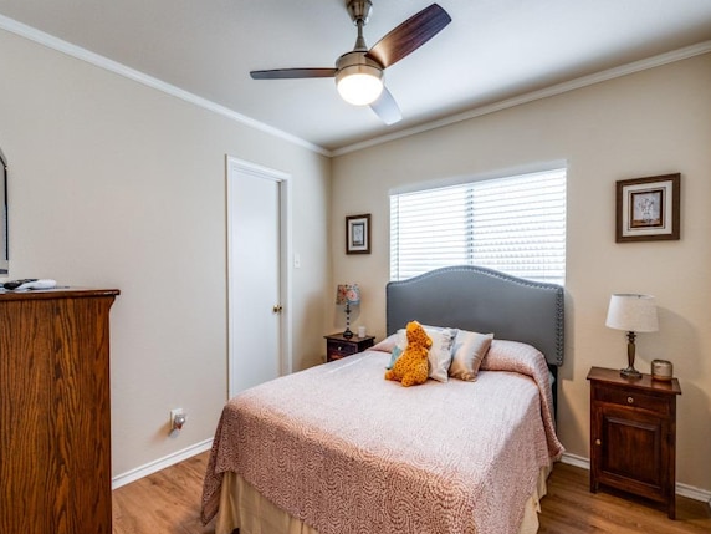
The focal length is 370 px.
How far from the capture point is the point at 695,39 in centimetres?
221

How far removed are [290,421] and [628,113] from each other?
9.13ft

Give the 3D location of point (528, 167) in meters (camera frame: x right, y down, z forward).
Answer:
(1.29, -0.74, 2.85)

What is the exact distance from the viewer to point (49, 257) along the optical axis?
2.02 m

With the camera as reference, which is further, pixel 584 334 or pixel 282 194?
pixel 282 194

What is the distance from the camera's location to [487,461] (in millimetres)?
1331

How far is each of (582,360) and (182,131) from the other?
10.8 feet

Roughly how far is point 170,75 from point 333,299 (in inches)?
98.1

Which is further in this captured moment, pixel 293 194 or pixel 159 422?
pixel 293 194

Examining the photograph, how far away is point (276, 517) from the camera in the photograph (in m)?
1.61

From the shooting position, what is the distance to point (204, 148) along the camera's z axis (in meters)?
2.84

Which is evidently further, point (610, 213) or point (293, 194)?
point (293, 194)

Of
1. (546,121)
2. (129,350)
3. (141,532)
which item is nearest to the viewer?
(141,532)

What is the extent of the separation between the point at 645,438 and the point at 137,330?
3149mm

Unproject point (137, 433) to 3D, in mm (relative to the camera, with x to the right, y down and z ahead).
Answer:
(-1452, 1108, 2376)

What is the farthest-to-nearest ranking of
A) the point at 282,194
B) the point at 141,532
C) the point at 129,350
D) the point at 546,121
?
1. the point at 282,194
2. the point at 546,121
3. the point at 129,350
4. the point at 141,532

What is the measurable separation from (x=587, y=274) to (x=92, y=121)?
3.35 m

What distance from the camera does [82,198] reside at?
218cm

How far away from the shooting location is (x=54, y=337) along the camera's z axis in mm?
931

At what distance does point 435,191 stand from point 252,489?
2.67 meters

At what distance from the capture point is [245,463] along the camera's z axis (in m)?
1.72

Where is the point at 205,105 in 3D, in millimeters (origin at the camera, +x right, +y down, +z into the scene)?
(-1149, -1232, 2836)

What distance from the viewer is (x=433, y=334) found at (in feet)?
8.24
